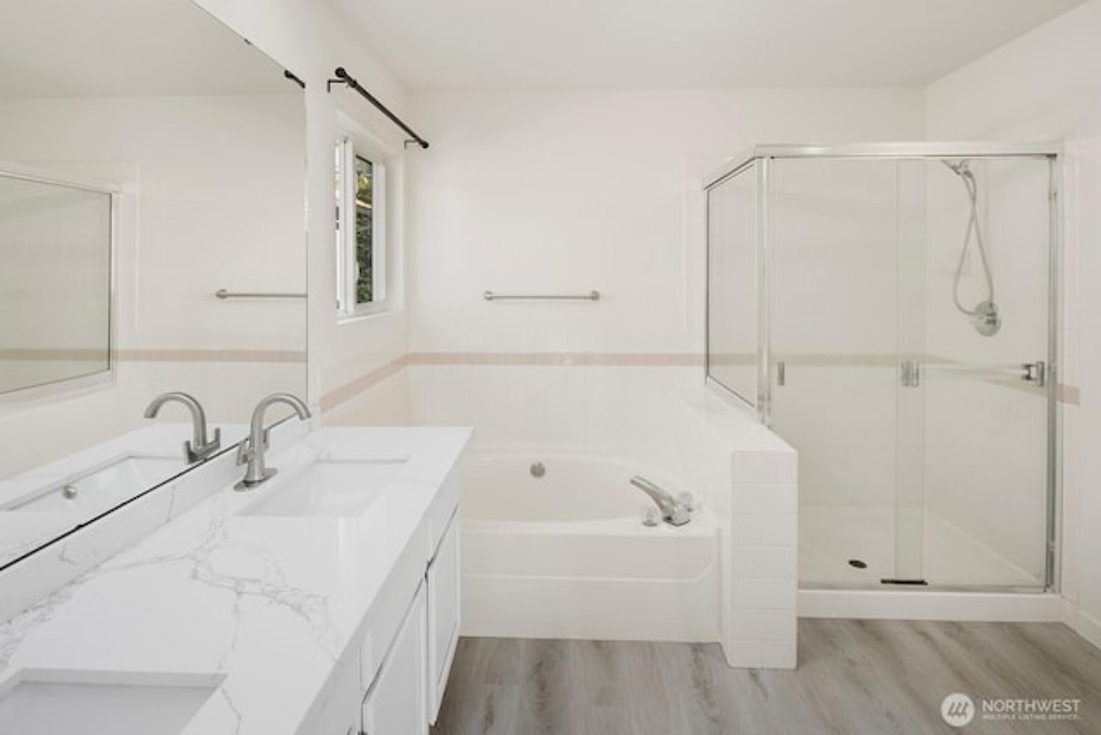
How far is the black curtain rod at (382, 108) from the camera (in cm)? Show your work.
Edges: (334, 69), (426, 149)
Actual size ≈ 44.8 cm
Apparent size = √((426 − 334)² + (149 − 69)²) = 122 px
Focal length ≈ 690 px
Depth = focal length × actual size ÷ apparent size = 690 × 44.8 ÷ 122 = 253.4 cm
